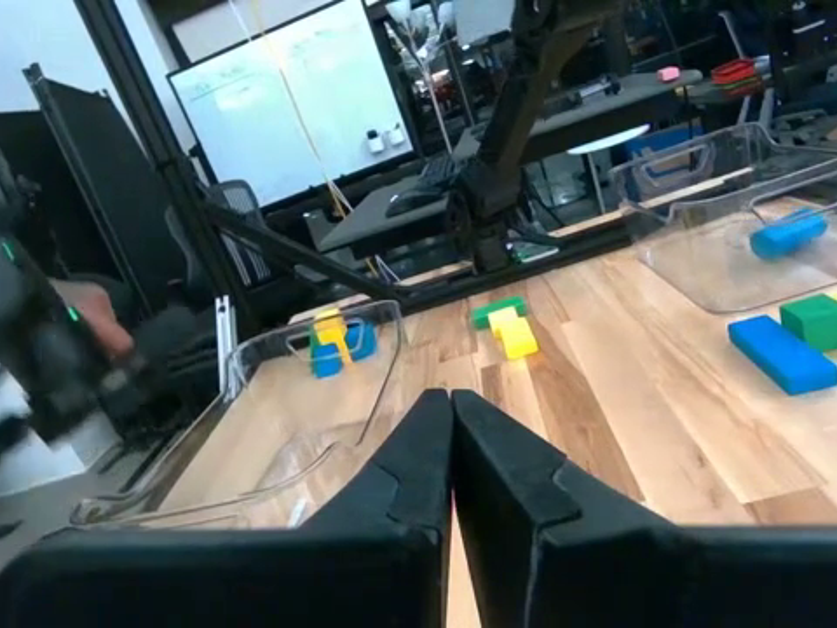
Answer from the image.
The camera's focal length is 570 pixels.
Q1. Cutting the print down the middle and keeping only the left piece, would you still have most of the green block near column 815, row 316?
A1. no

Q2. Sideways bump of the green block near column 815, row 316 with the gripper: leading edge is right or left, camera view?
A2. right

